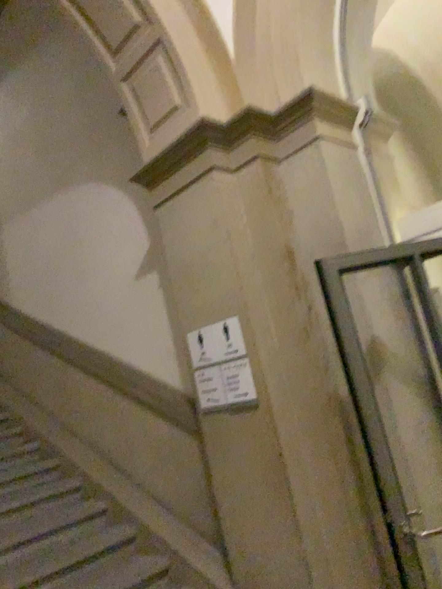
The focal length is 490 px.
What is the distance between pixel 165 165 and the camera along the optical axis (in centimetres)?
281

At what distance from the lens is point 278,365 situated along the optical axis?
2.42 metres

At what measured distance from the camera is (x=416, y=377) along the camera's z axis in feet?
7.78

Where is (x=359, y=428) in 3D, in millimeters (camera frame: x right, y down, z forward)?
(653, 656, 2297)

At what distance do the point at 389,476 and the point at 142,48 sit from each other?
2494 millimetres

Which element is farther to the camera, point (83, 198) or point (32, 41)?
point (32, 41)

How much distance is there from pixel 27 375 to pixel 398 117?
4.02 m

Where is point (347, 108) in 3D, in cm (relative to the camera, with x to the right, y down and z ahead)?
(68, -96, 261)

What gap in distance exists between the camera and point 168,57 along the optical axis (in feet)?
8.78

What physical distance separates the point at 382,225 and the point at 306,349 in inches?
30.2

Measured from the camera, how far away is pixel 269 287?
2.48 meters

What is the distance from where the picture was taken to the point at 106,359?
12.4ft

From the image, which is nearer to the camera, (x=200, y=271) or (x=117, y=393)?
(x=200, y=271)

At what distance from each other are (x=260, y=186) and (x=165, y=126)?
2.47ft

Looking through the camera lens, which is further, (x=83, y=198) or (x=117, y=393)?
(x=83, y=198)

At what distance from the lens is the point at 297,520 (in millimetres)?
2312

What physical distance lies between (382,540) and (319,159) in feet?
6.08

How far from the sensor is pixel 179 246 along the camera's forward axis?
279 cm

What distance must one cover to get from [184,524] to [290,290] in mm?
1682

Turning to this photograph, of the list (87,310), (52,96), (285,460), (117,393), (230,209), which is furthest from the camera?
(52,96)

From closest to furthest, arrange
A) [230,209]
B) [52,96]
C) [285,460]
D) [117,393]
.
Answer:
[285,460], [230,209], [117,393], [52,96]

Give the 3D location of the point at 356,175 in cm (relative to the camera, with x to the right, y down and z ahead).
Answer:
(70, -58, 251)

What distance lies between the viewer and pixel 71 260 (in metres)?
4.43
